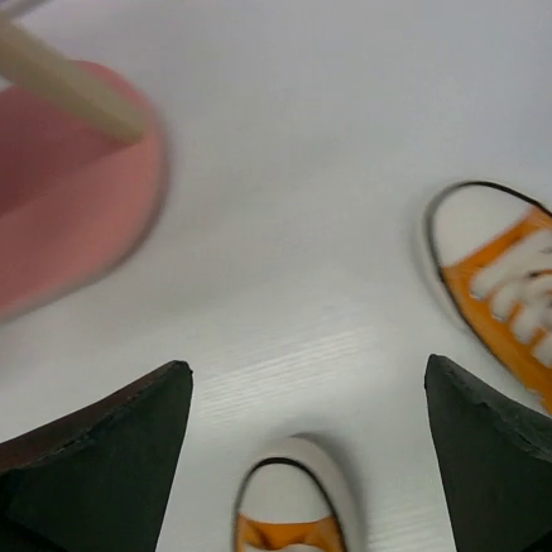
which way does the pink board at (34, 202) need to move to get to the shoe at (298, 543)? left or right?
right
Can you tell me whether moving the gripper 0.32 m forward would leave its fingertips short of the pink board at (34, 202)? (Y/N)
N
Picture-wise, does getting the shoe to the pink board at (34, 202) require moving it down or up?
up
